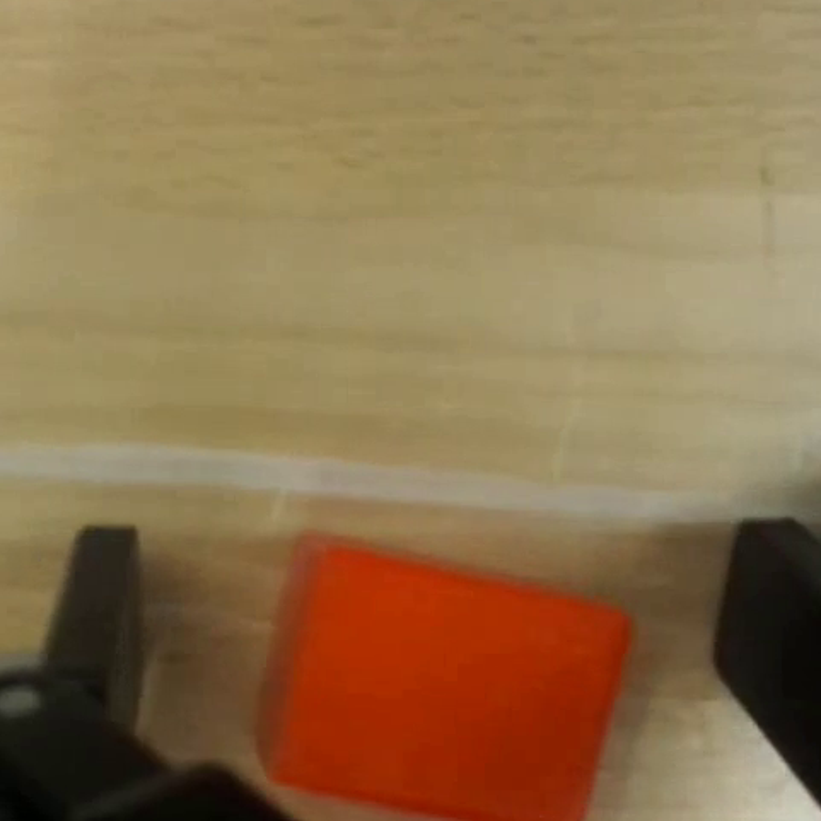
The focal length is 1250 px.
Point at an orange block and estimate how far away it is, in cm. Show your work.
Position in the image: (439, 690)
Edges: (412, 810), (467, 574)
Size in pixels = sqrt((467 - 412)**2 + (810 - 574)**2) = 242 px
True size ~ 2.9 cm
Depth = focal length * true size / size in pixels = 1250 * 2.9 / 242 = 15.0 cm
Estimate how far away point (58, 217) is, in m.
0.163
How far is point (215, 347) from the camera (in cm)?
16.4
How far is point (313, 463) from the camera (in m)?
0.165
